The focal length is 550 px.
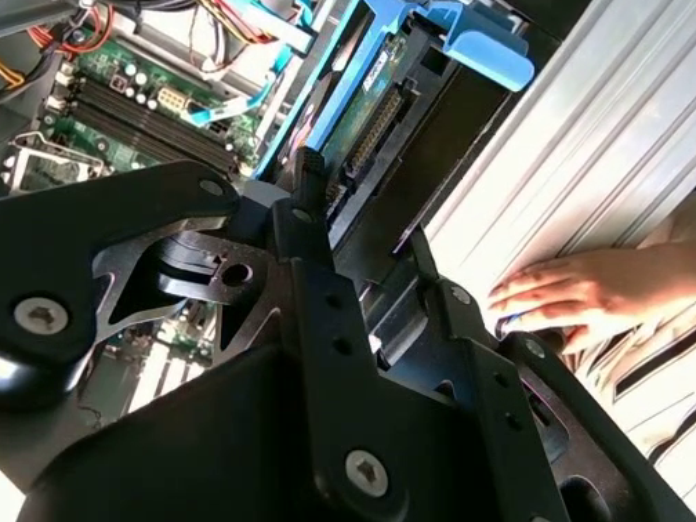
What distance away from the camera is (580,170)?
483 mm

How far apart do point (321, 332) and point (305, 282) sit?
0.039ft

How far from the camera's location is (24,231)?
3.00 inches

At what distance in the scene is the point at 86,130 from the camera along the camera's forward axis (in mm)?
418

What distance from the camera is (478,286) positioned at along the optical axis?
538mm

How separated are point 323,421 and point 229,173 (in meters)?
0.384

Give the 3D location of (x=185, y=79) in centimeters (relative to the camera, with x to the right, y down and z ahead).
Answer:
(-12.5, -14.0, 40.9)

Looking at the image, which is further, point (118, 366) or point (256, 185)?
point (118, 366)

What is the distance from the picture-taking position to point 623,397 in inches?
24.19

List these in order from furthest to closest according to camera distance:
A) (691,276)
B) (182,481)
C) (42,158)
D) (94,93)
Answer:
(691,276) > (42,158) > (94,93) > (182,481)

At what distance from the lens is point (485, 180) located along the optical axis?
48.2 centimetres

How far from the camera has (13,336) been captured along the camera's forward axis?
0.205 feet

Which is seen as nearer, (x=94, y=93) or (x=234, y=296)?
(x=234, y=296)

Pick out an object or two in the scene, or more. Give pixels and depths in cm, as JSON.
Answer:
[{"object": "disk", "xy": [361, 94], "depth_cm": 15.6}]

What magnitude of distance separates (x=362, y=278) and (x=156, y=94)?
325 mm

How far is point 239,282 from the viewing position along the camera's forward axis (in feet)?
0.381

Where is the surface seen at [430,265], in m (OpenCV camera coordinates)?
(0.021, 0.001, 0.143)

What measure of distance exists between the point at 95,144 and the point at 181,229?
1.236 feet
